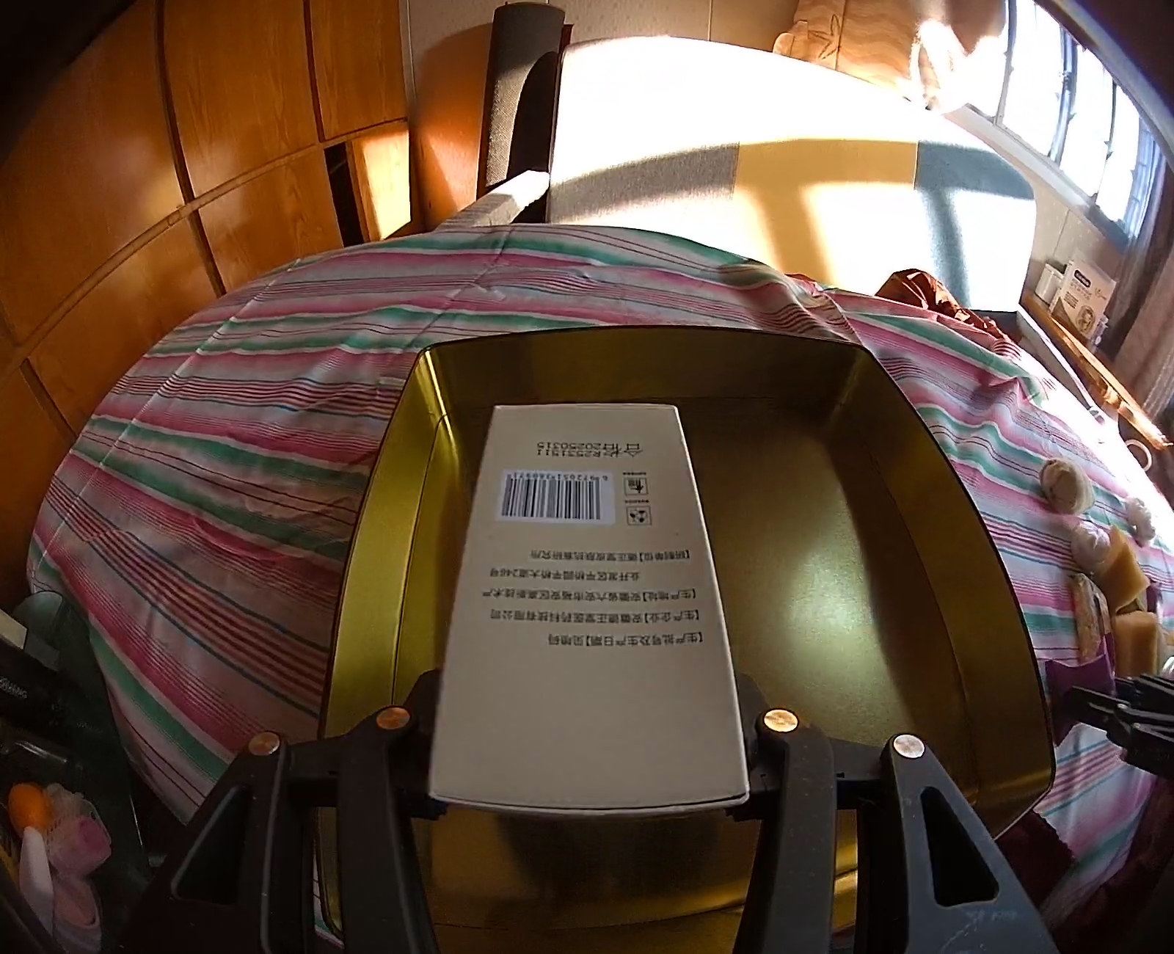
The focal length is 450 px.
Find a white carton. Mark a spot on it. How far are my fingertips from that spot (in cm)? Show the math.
Where the fingertips would meet: pixel (582, 631), depth: about 13.1 cm
White carton: pixel (587, 587), depth: about 8.9 cm
Ahead = object depth - fingertip depth = 8.9 - 13.1 = -4.2 cm
Right of the fingertips: about 0.1 cm
Down from the fingertips: about -2.0 cm
Distance = sqrt(ahead^2 + right^2 + down^2) = sqrt((-4.2)^2 + 0.1^2 + (-2.0)^2) = 4.7 cm
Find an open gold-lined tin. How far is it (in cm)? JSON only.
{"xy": [946, 528], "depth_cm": 18.1}
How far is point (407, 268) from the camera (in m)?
0.410
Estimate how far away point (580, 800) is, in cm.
6.1
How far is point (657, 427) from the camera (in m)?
0.115
